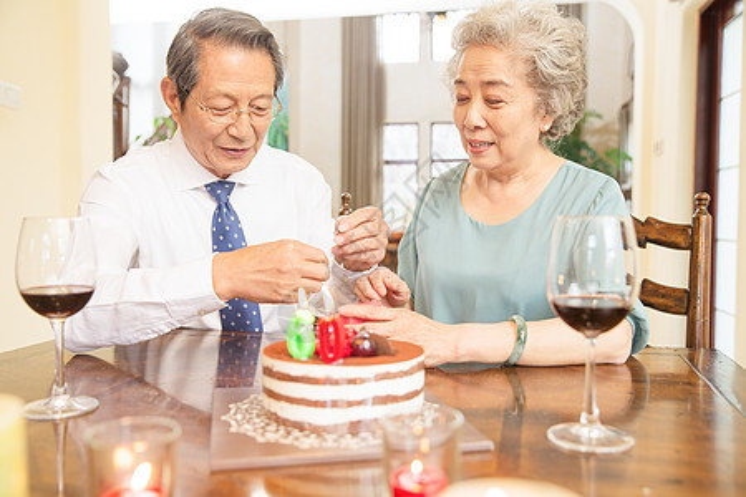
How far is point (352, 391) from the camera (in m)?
0.809
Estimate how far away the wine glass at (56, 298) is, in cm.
90.5
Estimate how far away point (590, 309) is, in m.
0.812
